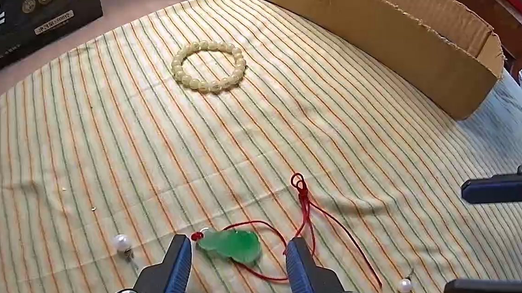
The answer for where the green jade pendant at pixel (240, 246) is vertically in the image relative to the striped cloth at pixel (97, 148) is down.
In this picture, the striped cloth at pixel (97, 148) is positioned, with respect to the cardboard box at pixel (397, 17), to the left.
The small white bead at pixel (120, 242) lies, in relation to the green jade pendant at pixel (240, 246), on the left side of it in the image.
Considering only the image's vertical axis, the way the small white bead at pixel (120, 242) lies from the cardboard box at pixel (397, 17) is down.
